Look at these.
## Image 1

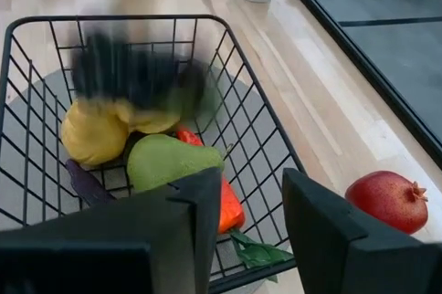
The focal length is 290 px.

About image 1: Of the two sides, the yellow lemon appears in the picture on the left.
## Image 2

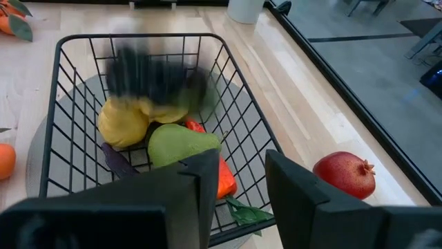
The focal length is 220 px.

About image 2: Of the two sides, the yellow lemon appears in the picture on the left.
